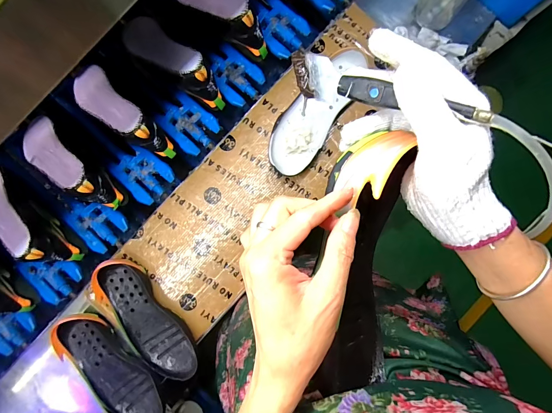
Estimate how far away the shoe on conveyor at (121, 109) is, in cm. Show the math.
Opposite edges: (83, 70), (170, 158)
Real size across the view ≈ 24.4 cm
Size in the image = √((170 − 83)² + (158 − 70)²) = 124 px
Focal length ≈ 290 px
Distance from the camera = focal length × real size / size in the image = 290 × 24.4 / 124 = 57.1 cm
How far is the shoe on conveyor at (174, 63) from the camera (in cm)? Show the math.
Opposite edges: (122, 30), (225, 104)
Real size across the view ≈ 25.0 cm
Size in the image = √((225 − 122)² + (104 − 30)²) = 127 px
Distance from the camera = focal length × real size / size in the image = 290 × 25.0 / 127 = 57.1 cm
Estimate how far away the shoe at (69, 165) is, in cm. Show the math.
Opposite edges: (28, 125), (114, 209)
Real size across the view ≈ 23.4 cm
Size in the image = √((114 − 28)² + (209 − 125)²) = 120 px
Distance from the camera = focal length × real size / size in the image = 290 × 23.4 / 120 = 56.5 cm
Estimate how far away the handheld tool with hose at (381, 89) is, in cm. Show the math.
Opposite edges: (292, 66), (495, 117)
Real size across the view ≈ 16.8 cm
Size in the image = √((495 − 292)² + (117 − 66)²) = 209 px
Distance from the camera = focal length × real size / size in the image = 290 × 16.8 / 209 = 23.3 cm
